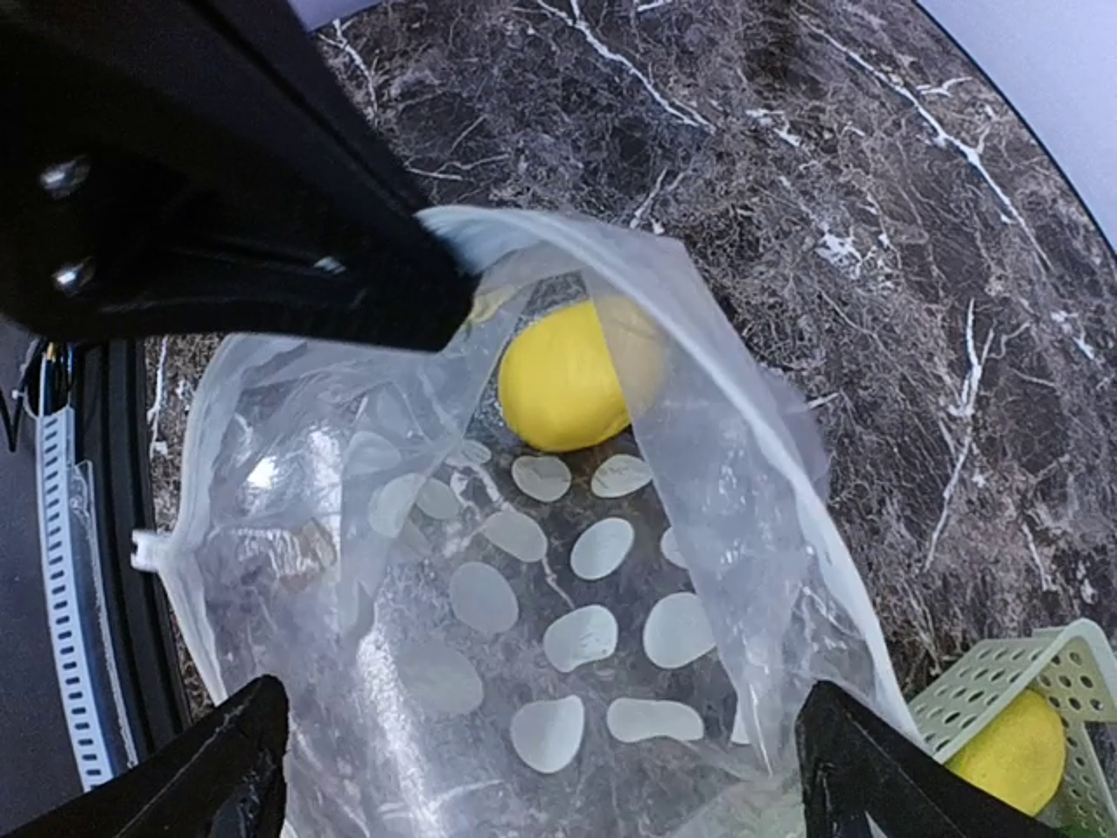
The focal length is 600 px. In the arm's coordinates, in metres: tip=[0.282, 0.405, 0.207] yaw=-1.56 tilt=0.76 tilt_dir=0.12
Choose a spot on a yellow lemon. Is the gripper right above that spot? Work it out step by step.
Yellow lemon: pixel (1014, 760)
Where the gripper would land: (588, 646)
Gap right in the picture ≈ 0.198 m
Gap up in the picture ≈ -0.071 m
Picture right, in the arm's axes = (cos(yaw), sin(yaw)) = (cos(-1.56), sin(-1.56)) = (0.011, -1.000)
Picture up, in the arm's axes = (-sin(yaw), cos(yaw)) = (1.000, 0.011)
Move = gap right × picture right + gap up × picture up = 0.198 × (0.011, -1.000) + (-0.071) × (1.000, 0.011) = (-0.069, -0.199) m
New position = tip + move = (0.282, 0.405) + (-0.069, -0.199) = (0.213, 0.206) m
Distance to move = √((-0.069)² + (-0.199)²) = 0.211 m
Lined up (within 0.02 m)? 0.211 ≥ 0.02, so no
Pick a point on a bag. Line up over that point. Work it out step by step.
Bag: pixel (486, 681)
Where the gripper would land: (588, 646)
Gap right in the picture ≈ -0.051 m
Gap up in the picture ≈ -0.018 m
Picture right, in the arm's axes = (cos(yaw), sin(yaw)) = (cos(-1.56), sin(-1.56)) = (0.011, -1.000)
Picture up, in the arm's axes = (-sin(yaw), cos(yaw)) = (1.000, 0.011)
Move = gap right × picture right + gap up × picture up = -0.051 × (0.011, -1.000) + (-0.018) × (1.000, 0.011) = (-0.019, 0.051) m
New position = tip + move = (0.282, 0.405) + (-0.019, 0.051) = (0.263, 0.456) m
Distance to move = √((-0.019)² + 0.051²) = 0.054 m
Already lined up (within 0.02 m)? 0.054 ≥ 0.02, so no
